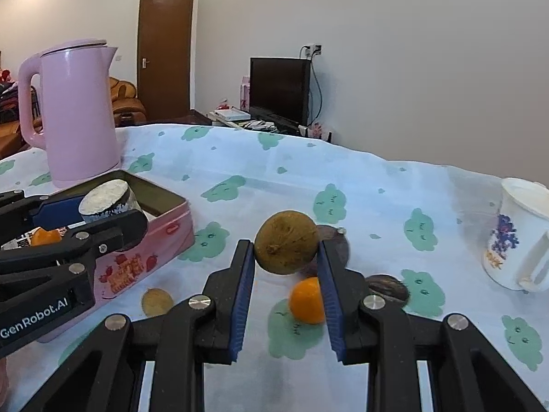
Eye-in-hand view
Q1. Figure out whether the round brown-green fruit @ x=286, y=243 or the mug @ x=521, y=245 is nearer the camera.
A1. the round brown-green fruit

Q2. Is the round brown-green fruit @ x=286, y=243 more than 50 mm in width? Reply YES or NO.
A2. NO

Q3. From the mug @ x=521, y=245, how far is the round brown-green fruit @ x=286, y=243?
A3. approx. 248 mm

